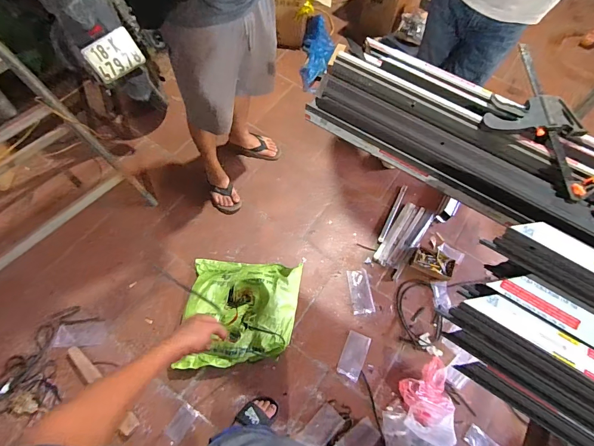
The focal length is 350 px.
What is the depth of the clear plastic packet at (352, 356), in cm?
142.9
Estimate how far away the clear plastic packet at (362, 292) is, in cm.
154.3
